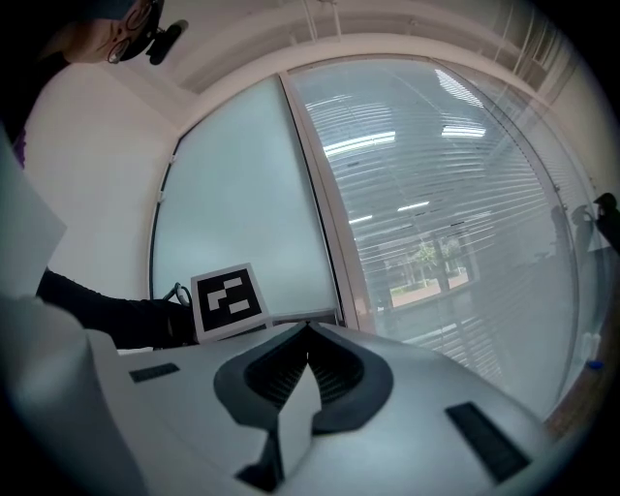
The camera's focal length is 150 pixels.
Is pixel <291, 182> nearer to the camera than pixel <227, 310>, or the other way round?
Pixel <227, 310>
Is pixel <268, 148> in front of pixel <252, 317>, as seen from the camera? Return a boolean.
False
distance from camera to pixel <210, 278>, in inches?
4.7 inches
